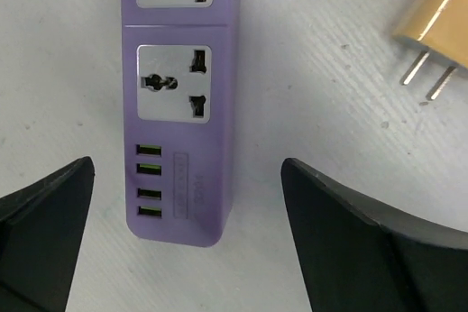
- Need the left-right offset of the yellow plug wrt the fingertips. Answer in cm. Leave out the unit. Use signs: + is right.
= 9.3
- Question for the scene: gripper goes 2 centimeters ahead in its facing direction — is the purple strip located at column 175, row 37 still beyond it?
= Yes.
- camera to the yellow plug distance pls
Answer in cm. Leave out the unit.
= 12.8
- How far must the arm move sideways so the gripper is aligned with the purple strip? Answer in cm. Leave out the unit. Use signs: + is right.
= -0.5
